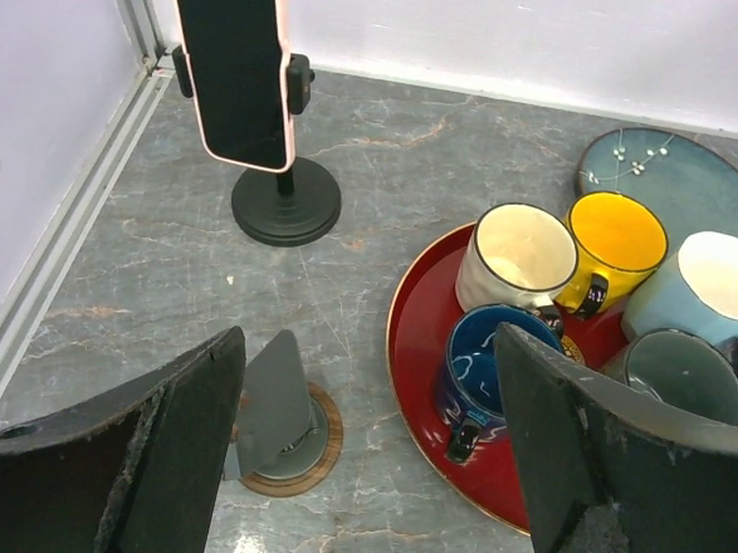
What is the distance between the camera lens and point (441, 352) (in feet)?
1.442

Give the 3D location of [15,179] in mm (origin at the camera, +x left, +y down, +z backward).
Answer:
(342, -94, -476)

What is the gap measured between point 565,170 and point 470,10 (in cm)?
22.0

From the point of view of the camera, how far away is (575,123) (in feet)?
2.047

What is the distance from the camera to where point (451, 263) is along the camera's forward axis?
48.8 cm

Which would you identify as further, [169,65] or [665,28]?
[169,65]

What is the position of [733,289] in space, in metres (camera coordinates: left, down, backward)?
(-0.276, 0.010, -0.365)

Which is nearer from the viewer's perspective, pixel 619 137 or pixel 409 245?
pixel 409 245

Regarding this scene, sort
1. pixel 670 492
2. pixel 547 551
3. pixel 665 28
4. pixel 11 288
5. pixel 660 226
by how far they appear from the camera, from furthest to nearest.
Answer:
pixel 665 28 > pixel 11 288 > pixel 660 226 > pixel 547 551 > pixel 670 492

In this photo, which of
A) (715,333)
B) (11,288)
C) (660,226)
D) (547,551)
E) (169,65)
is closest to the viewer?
(547,551)

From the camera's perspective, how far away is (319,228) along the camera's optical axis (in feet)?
1.615

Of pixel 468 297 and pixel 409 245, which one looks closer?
pixel 468 297

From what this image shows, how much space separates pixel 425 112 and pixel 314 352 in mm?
345

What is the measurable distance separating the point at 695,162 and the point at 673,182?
43mm

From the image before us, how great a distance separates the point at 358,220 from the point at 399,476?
25.4cm

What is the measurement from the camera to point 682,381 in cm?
39.2

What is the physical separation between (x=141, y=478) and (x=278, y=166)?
324mm

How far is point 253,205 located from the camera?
493 millimetres

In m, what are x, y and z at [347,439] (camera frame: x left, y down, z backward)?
(0.017, 0.132, -0.399)

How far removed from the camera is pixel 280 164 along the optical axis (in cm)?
38.2

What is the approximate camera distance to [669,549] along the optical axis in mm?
65

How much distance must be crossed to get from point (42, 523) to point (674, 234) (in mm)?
604

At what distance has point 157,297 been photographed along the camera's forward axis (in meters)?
0.451
